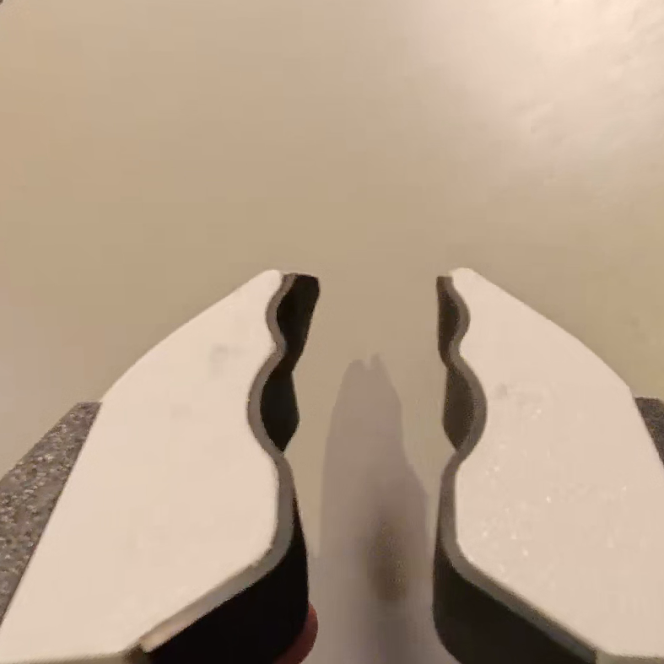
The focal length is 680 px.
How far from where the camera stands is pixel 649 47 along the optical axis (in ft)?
0.495

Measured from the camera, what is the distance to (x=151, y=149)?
249 millimetres

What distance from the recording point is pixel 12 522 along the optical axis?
7.8 centimetres

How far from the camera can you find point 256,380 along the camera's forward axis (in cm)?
9.7

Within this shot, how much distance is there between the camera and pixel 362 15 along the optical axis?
209mm

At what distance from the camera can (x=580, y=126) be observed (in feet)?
0.508

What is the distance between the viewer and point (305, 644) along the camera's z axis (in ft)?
0.503
